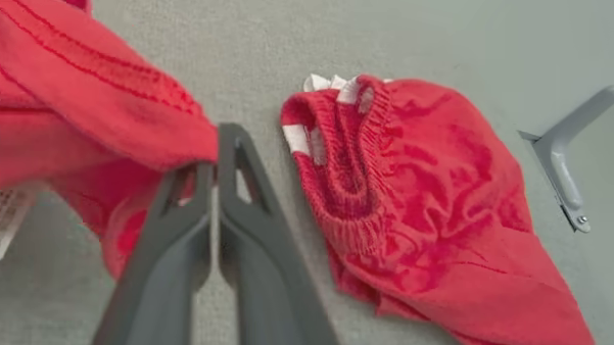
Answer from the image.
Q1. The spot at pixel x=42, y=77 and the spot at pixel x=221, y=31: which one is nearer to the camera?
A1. The spot at pixel x=42, y=77.

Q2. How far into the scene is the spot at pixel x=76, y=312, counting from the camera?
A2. 0.203 metres.

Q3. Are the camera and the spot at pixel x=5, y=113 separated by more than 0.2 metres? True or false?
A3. False.

